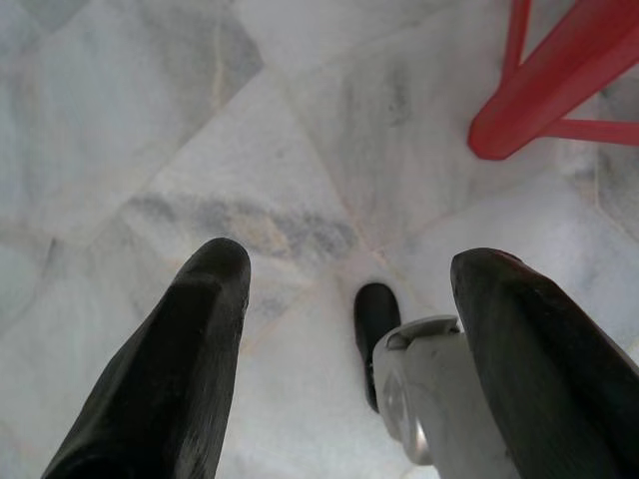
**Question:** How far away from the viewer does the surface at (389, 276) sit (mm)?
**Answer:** 629 mm

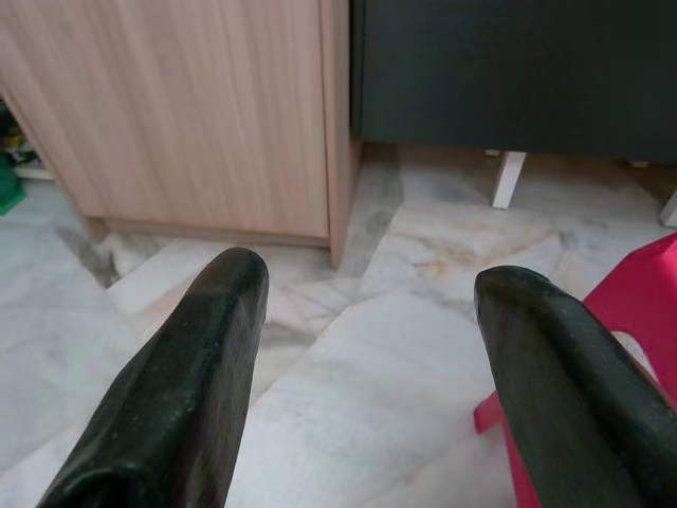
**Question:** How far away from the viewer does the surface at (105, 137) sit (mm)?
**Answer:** 754 mm

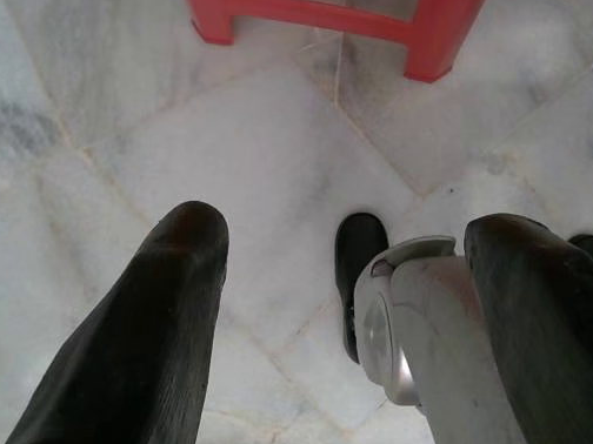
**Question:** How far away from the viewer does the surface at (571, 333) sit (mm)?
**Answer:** 64 mm

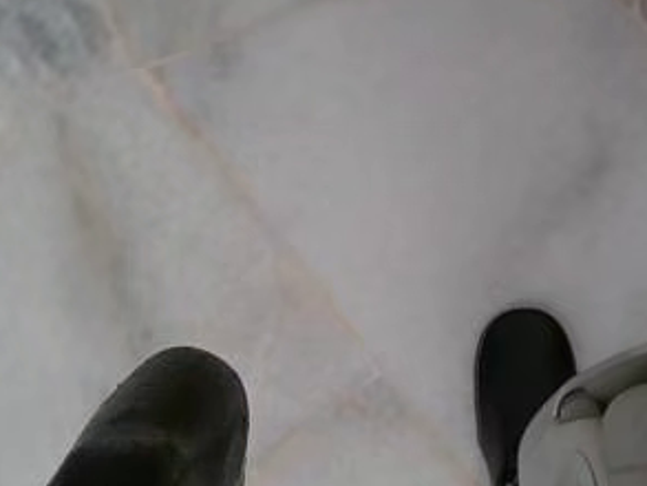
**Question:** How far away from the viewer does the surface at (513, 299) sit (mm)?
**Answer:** 607 mm

